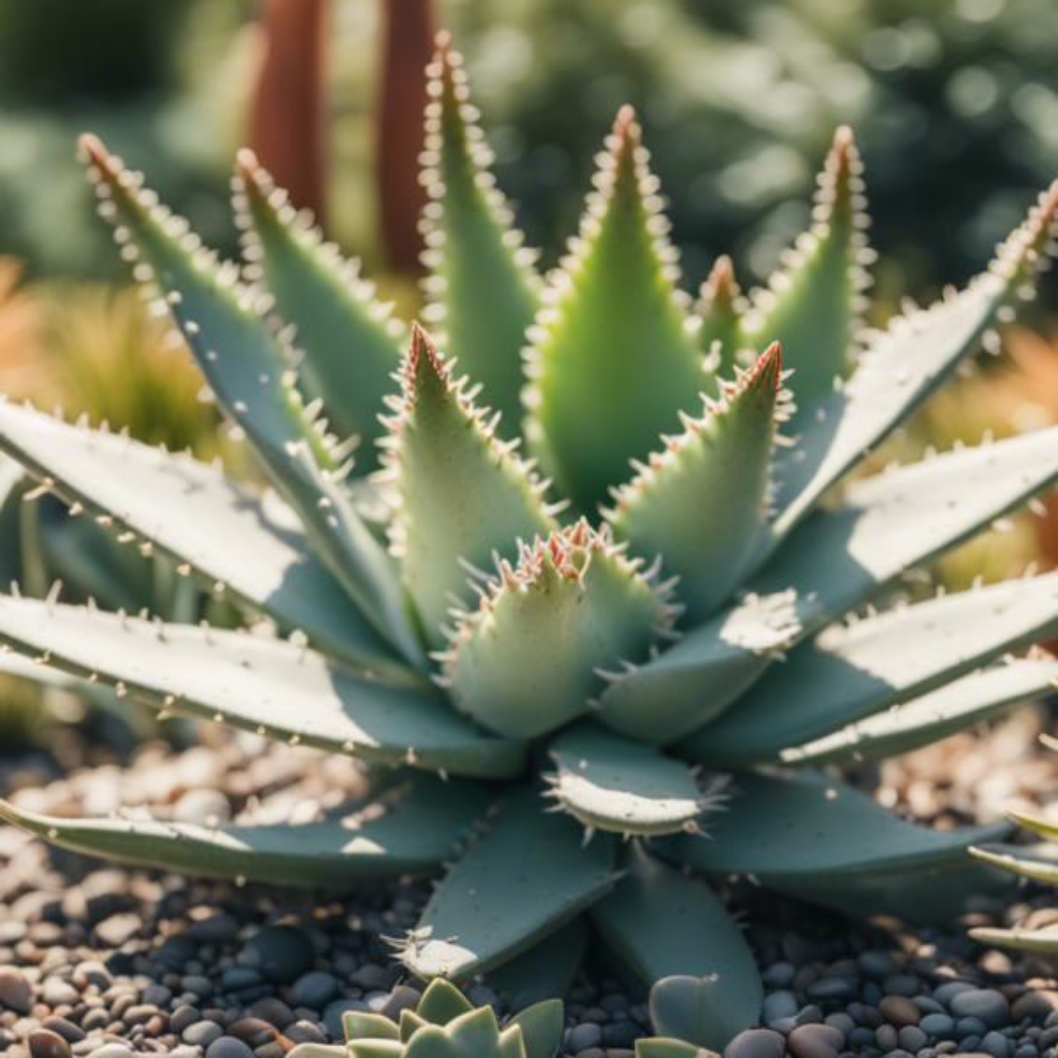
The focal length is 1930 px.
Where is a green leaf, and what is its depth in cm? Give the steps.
Location: (256, 390)
Edge pixels: (87, 136), (420, 660)
Apparent size = √((420 - 87)² + (660 - 136)²) = 621 px
Real size ≈ 27.2 cm
Distance = focal length · real size / apparent size = 1930 · 27.2 / 621 = 84.5 cm
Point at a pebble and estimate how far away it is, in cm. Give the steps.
Location: (983, 1007)
Edge pixels: (953, 1000), (1009, 1013)
Apparent size = √((1009 - 953)² + (1013 - 1000)²) = 57 px
Real size ≈ 2.4 cm
Distance = focal length · real size / apparent size = 1930 · 2.4 / 57 = 81.3 cm
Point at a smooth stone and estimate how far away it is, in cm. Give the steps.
Location: (281, 953)
Edge pixels: (244, 949), (314, 956)
Apparent size = √((314 - 244)² + (956 - 949)²) = 70 px
Real size ≈ 3.0 cm
Distance = focal length · real size / apparent size = 1930 · 3.0 / 70 = 82.7 cm
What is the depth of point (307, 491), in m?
0.807
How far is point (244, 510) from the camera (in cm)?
89.0
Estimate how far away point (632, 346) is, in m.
0.875
